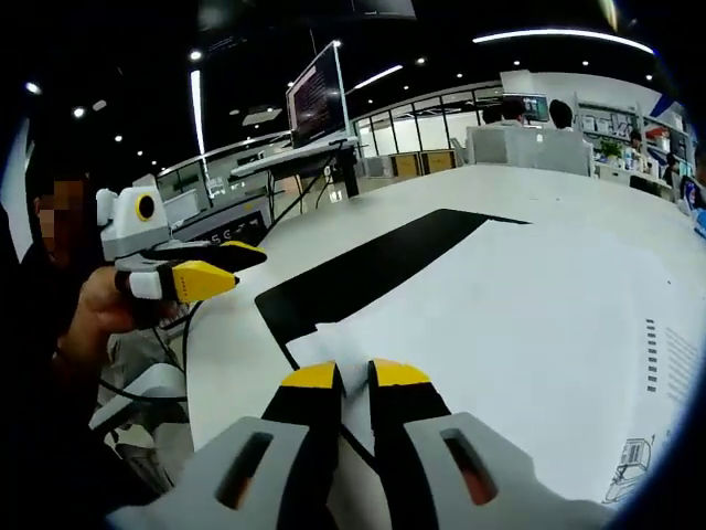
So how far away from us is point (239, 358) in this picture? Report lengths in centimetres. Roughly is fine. 15 cm.
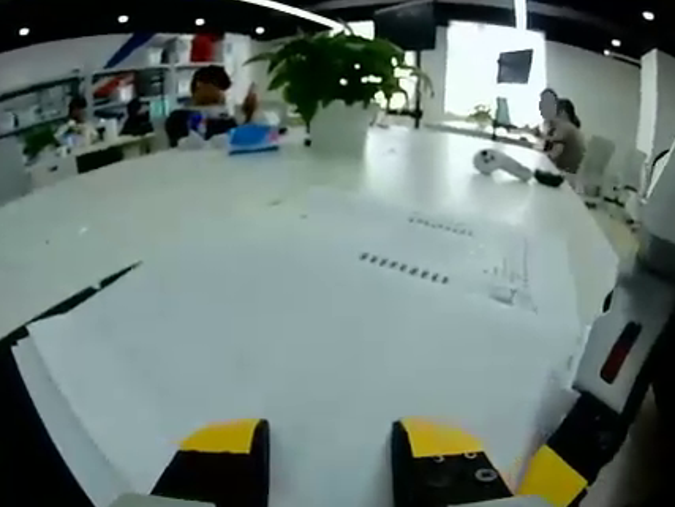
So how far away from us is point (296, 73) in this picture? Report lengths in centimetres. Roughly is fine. 65 cm.
